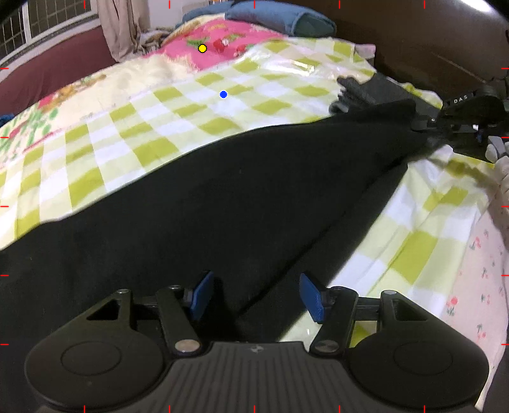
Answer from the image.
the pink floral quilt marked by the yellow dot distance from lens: 57.8 centimetres
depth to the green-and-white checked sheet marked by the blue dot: 42.1 centimetres
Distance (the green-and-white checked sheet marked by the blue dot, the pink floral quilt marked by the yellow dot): 34.4 centimetres
